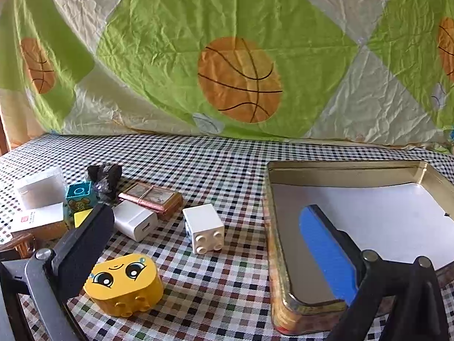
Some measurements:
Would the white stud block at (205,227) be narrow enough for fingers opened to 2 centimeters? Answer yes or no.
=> No
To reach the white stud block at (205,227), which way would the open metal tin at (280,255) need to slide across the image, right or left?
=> Left
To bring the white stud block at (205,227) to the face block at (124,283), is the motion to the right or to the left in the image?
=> Left
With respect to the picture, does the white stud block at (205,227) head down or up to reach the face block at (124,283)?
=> Down
